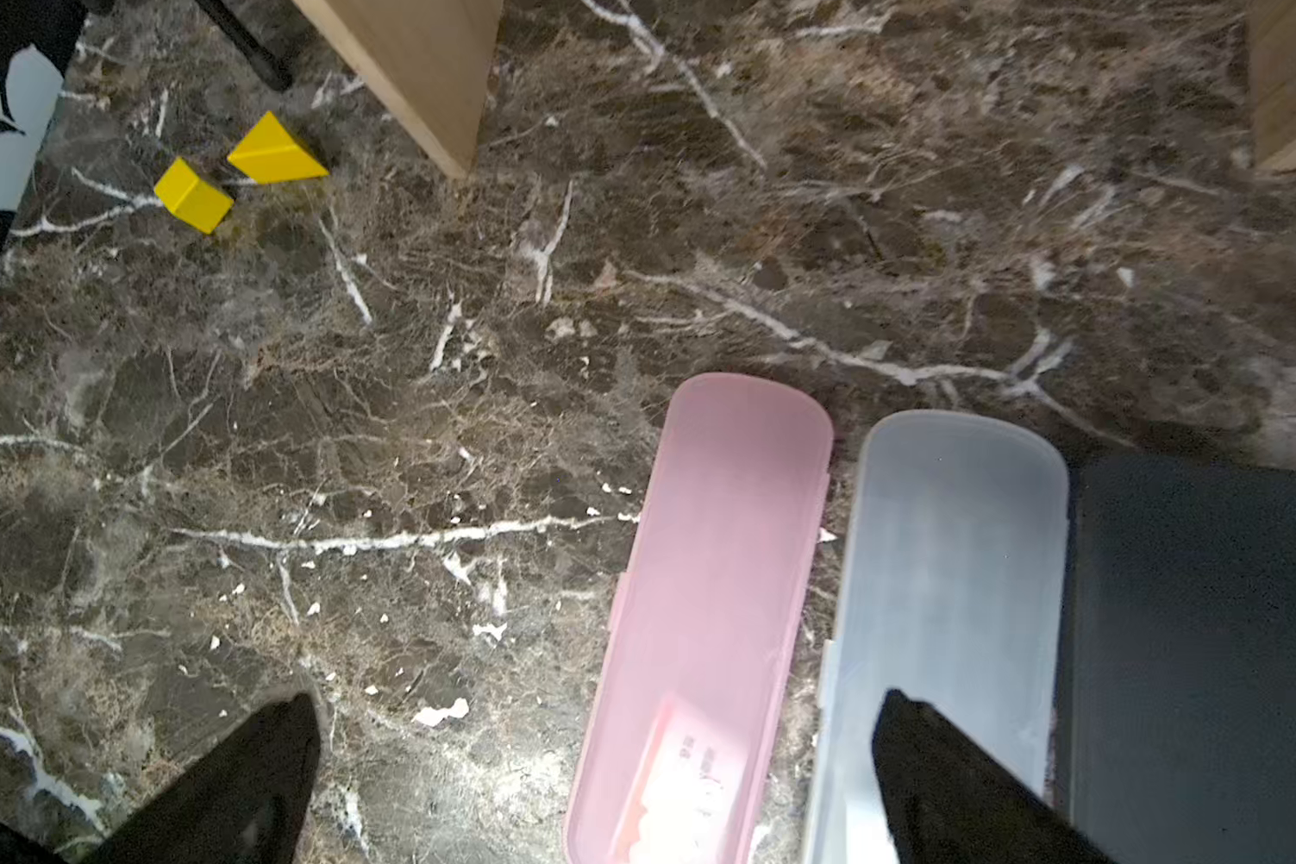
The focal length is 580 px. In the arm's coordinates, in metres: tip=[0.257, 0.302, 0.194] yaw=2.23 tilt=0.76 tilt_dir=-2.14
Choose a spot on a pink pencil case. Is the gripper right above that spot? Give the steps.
Pink pencil case: pixel (708, 599)
Spot straight below the gripper: (709, 616)
Offset right in the image ≈ 0.000 m
Offset up in the image ≈ 0.006 m
Image right, in the arm's axes = (cos(yaw), sin(yaw)) = (cos(2.23), sin(2.23)) = (-0.612, 0.790)
Image up, in the arm's axes = (-sin(yaw), cos(yaw)) = (-0.790, -0.612)
Move = offset right × image right + offset up × image up = 0.000 × (-0.612, 0.790) + 0.006 × (-0.790, -0.612) = (-0.005, -0.004) m
Target = tip + move = (0.257, 0.302) + (-0.005, -0.004) = (0.252, 0.298) m
Distance to move = √((-0.005)² + (-0.004)²) = 0.006 m
Lined up (within 0.02 m)? 0.006 < 0.02, so yes
